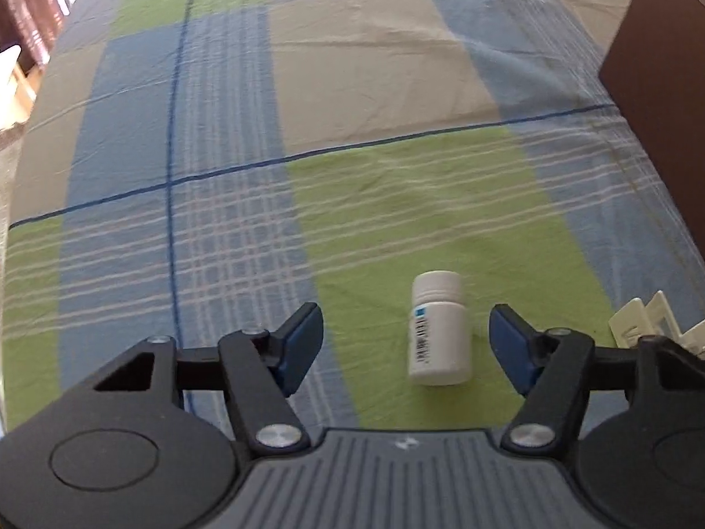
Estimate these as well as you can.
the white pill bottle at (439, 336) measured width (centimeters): 2.6
